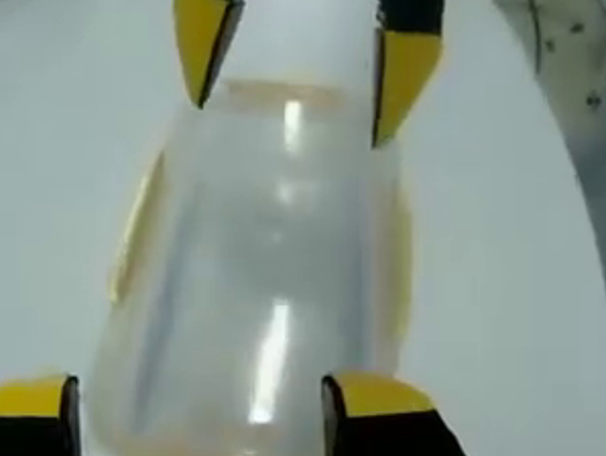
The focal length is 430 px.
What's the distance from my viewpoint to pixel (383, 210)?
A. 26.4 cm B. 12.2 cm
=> A. 26.4 cm
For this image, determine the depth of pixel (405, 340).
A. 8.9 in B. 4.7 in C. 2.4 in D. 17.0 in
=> A. 8.9 in
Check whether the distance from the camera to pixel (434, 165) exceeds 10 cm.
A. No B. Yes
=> B. Yes
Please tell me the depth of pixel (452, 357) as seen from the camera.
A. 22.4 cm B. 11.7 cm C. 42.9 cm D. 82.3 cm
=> A. 22.4 cm
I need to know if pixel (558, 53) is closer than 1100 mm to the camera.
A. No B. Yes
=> A. No
